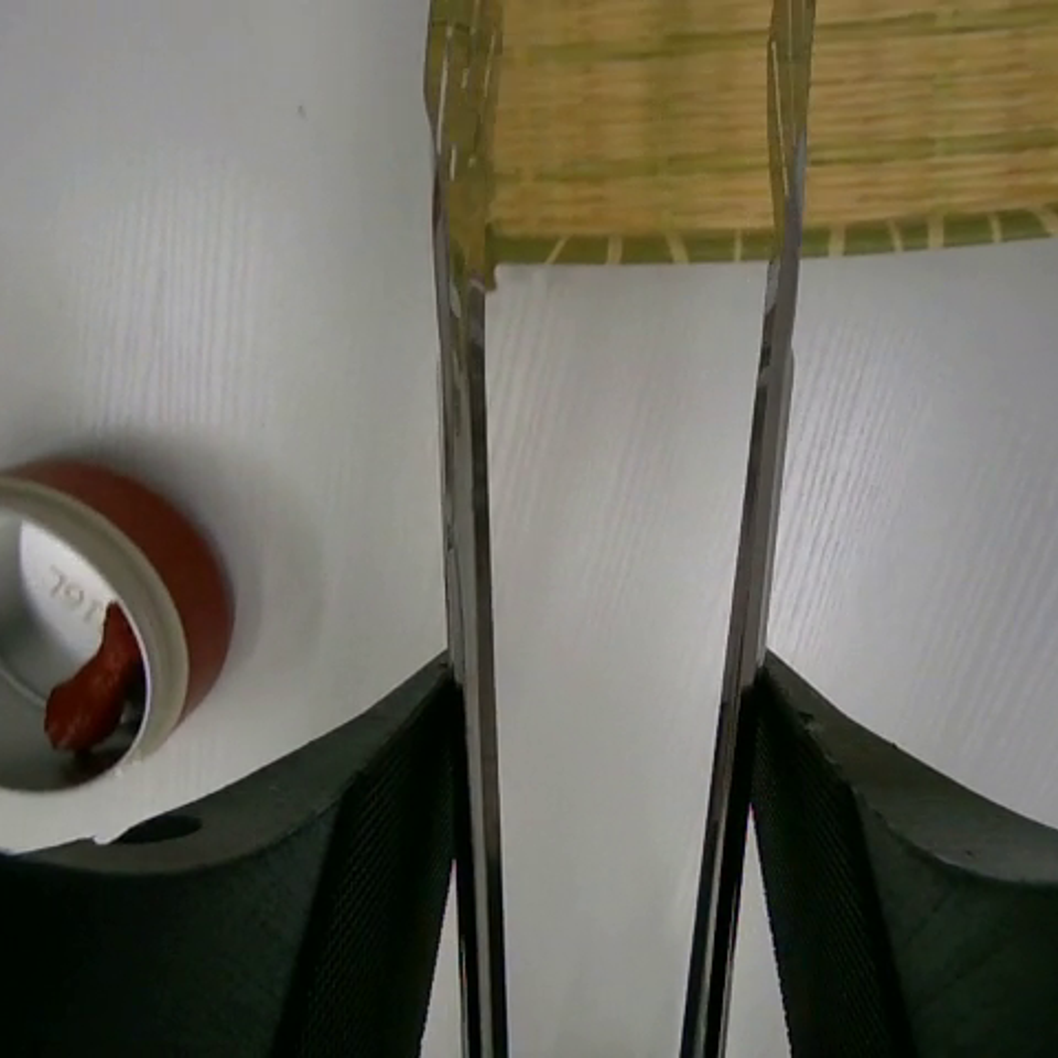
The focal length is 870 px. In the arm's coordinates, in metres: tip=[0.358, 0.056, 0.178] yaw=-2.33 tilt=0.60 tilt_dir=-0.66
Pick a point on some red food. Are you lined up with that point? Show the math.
Red food: pixel (84, 706)
Where the gripper would land if it went straight down: (642, 468)
Gap right in the image: about -0.205 m
Gap up in the image: about -0.089 m
Image right, in the arm's axes = (cos(yaw), sin(yaw)) = (cos(-2.33), sin(-2.33)) = (-0.688, -0.725)
Image up, in the arm's axes = (-sin(yaw), cos(yaw)) = (0.725, -0.688)
Move = gap right * image right + gap up * image up = -0.205 * (-0.688, -0.725) + (-0.089) * (0.725, -0.688) = (0.077, 0.210) m
New position = tip + move = (0.358, 0.056) + (0.077, 0.210) = (0.435, 0.266) m
Distance to move = sqrt(0.077^2 + 0.210^2) = 0.224 m
Lined up (within 0.02 m)? 0.224 >= 0.02, so no
